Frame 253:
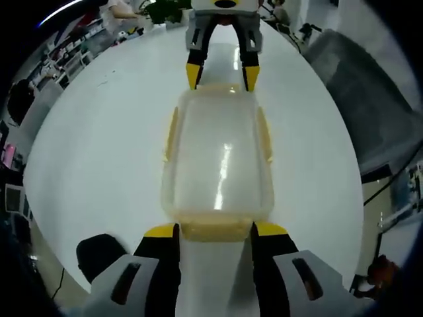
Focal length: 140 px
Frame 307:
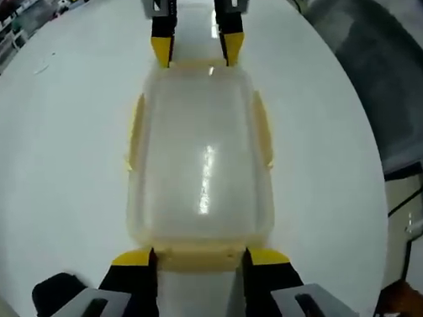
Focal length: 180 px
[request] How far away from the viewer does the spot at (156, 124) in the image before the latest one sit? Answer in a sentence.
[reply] The range from the camera to the spot at (156, 124) in the image before the latest one is 7.0 inches.
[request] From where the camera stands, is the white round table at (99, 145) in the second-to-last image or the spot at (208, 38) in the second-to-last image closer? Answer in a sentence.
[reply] Between the white round table at (99, 145) in the second-to-last image and the spot at (208, 38) in the second-to-last image, the one closer to the camera is the spot at (208, 38) in the second-to-last image.
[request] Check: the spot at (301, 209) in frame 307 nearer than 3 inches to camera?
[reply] No.
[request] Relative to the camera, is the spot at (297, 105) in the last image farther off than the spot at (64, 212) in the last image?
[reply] Yes.
